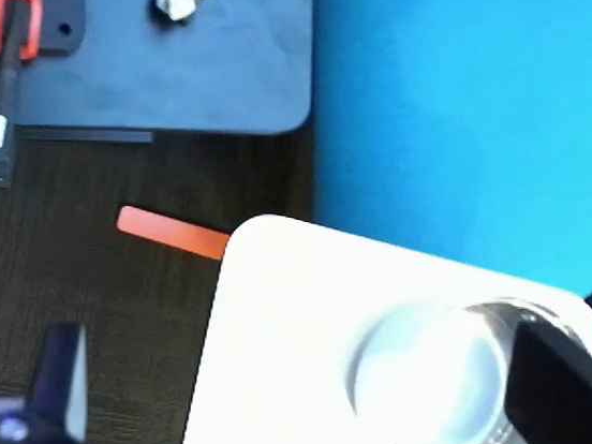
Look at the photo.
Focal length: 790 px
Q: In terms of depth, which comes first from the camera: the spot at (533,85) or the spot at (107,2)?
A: spot at (107,2)
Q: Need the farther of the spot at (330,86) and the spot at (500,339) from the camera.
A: spot at (330,86)
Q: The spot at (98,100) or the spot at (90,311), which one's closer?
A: spot at (98,100)
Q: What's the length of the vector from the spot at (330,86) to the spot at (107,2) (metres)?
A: 0.484
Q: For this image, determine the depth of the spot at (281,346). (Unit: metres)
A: 0.693
